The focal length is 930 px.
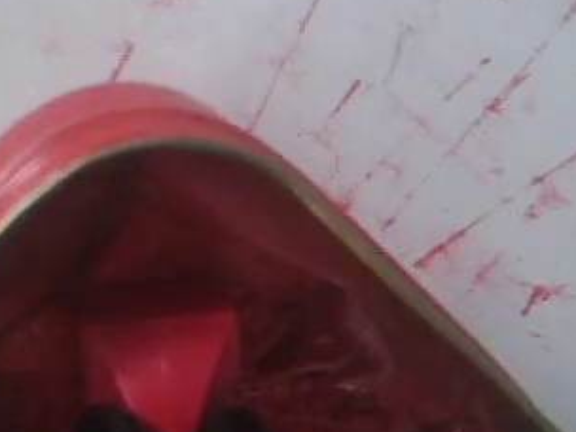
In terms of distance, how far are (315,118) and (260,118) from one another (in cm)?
1.1

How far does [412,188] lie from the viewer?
193 millimetres

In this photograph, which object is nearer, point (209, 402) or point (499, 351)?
point (209, 402)

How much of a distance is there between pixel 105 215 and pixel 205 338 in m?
0.033

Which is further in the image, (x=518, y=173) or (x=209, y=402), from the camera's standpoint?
(x=518, y=173)

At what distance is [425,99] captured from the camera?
0.624ft

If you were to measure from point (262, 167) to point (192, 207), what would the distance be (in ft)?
0.045

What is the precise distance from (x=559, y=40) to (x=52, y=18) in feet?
0.322

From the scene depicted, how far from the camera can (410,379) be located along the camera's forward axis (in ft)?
0.527

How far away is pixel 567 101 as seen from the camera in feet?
0.645

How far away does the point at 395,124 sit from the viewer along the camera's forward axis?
19.0 centimetres

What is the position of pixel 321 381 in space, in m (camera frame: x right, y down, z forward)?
(0.005, 0.028, 0.156)

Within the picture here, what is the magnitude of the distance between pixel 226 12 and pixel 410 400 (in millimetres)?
79

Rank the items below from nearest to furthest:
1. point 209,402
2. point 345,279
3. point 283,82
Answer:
1. point 209,402
2. point 345,279
3. point 283,82

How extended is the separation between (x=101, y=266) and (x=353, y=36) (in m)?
0.073

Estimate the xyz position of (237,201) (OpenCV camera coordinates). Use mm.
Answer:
(-8, -2, 147)

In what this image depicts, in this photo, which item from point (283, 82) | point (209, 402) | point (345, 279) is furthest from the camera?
point (283, 82)

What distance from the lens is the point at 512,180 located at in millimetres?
197

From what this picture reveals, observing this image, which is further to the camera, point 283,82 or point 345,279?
point 283,82

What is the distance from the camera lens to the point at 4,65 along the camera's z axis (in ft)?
0.559

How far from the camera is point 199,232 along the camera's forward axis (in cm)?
14.4

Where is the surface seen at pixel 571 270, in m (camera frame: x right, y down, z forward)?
(0.058, 0.011, 0.204)

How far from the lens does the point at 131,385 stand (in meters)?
0.111
